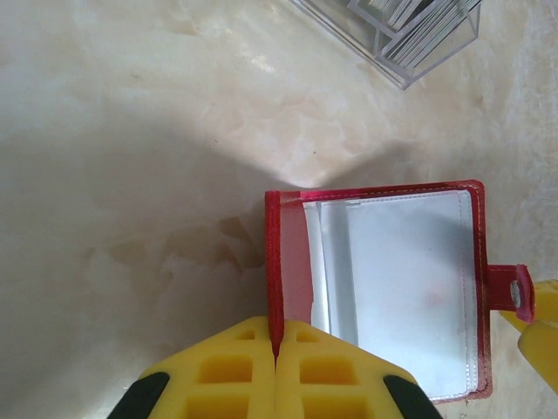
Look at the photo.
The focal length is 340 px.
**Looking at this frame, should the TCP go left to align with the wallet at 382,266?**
Nope

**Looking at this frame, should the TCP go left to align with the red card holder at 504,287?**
Nope

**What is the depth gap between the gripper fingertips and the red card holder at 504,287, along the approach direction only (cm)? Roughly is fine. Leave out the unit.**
5

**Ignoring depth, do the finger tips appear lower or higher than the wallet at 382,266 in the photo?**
Lower

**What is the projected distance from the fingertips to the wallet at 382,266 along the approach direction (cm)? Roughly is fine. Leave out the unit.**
5

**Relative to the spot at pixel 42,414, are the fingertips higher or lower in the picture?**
Higher

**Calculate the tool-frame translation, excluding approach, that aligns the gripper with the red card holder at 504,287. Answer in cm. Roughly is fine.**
10 to the right, then 2 down

